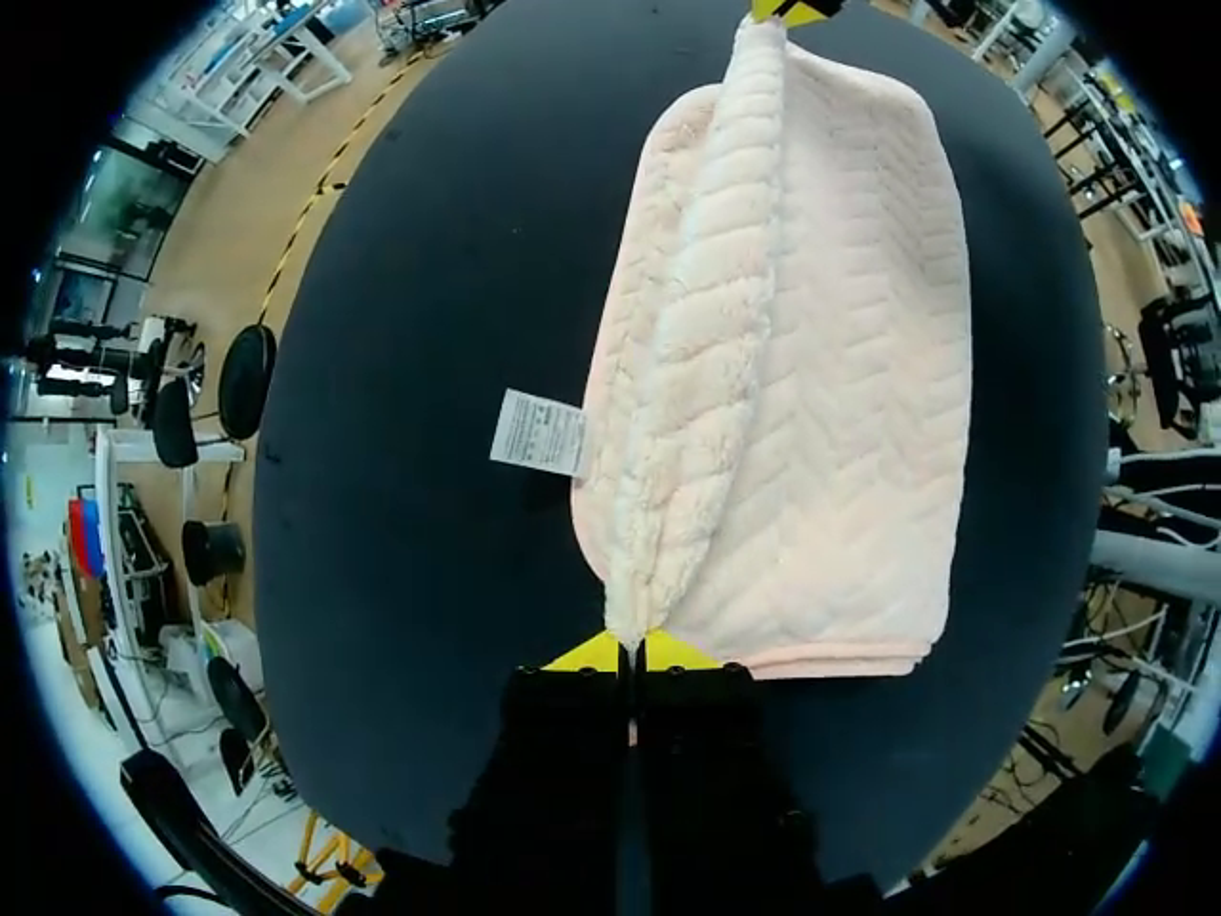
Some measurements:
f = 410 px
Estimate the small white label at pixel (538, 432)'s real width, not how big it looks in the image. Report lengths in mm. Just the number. 38
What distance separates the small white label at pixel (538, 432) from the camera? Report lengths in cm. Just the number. 17.4
